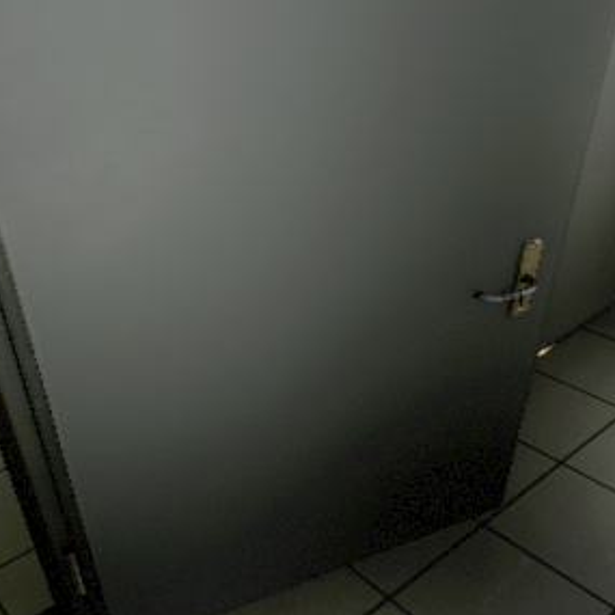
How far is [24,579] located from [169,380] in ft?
3.84

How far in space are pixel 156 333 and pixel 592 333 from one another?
108 inches

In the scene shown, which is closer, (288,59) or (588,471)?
(288,59)

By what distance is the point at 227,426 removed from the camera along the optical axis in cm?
175

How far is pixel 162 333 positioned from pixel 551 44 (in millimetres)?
1080

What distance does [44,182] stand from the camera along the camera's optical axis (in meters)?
1.30

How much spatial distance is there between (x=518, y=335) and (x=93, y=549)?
1367 mm

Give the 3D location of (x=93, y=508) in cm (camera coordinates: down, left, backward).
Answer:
(51, 55, -166)

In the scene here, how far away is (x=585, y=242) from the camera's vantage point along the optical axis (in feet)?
10.9

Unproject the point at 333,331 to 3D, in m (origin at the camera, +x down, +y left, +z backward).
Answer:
(0.07, -0.06, -1.78)

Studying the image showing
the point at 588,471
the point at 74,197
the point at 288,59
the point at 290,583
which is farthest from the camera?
the point at 588,471

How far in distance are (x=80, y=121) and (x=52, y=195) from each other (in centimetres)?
14

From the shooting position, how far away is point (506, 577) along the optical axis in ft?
7.42

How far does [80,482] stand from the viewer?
5.28ft

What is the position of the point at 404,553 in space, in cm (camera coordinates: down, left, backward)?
(87, -33, -234)

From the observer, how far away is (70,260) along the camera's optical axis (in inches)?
54.4

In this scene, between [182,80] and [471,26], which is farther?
[471,26]

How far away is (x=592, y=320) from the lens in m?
3.76

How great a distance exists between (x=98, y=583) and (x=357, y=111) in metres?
1.42

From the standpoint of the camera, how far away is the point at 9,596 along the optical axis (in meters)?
2.14

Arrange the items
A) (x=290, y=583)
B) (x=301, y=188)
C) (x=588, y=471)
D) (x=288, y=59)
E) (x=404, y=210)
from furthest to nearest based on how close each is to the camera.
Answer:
(x=588, y=471) → (x=290, y=583) → (x=404, y=210) → (x=301, y=188) → (x=288, y=59)

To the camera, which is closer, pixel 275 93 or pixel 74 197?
pixel 74 197

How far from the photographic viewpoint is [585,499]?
8.51 ft
